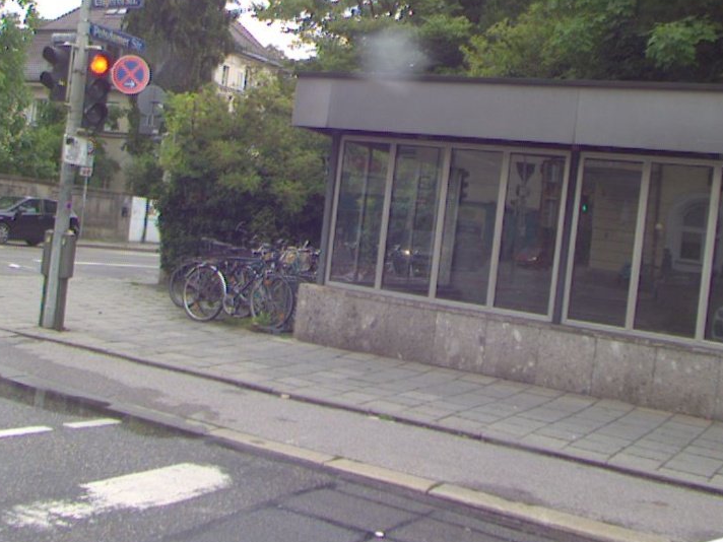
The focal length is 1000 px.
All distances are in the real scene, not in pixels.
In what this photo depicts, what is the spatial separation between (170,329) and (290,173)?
5528 mm

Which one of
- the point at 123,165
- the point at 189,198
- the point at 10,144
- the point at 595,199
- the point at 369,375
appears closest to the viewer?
the point at 369,375

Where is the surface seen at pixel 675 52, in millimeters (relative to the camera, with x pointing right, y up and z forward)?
(3504, 2368, 11312)

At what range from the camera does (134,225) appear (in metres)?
40.5

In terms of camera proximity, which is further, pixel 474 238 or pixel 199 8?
pixel 199 8

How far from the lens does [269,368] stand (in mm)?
9828

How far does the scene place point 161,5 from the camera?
46.2 meters

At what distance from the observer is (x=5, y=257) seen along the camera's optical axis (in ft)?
74.3

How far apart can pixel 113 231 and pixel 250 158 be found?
23352 millimetres

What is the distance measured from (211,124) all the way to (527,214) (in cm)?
637

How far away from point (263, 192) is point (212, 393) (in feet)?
29.3

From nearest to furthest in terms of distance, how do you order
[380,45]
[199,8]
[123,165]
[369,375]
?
1. [369,375]
2. [380,45]
3. [199,8]
4. [123,165]

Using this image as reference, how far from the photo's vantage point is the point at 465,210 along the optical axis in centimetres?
1527

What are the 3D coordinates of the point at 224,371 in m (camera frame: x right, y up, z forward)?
(-1.30, -0.92, 9.46)

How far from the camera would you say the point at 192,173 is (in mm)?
17466

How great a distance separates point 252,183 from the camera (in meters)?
16.8

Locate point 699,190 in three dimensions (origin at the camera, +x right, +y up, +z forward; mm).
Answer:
(4536, 1052, 13714)

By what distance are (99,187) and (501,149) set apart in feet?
97.1

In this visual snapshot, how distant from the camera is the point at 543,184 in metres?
14.7

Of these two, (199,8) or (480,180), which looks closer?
(480,180)

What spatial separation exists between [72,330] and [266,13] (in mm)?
13039

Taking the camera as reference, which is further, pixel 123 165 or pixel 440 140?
pixel 123 165

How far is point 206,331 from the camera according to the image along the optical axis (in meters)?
12.0
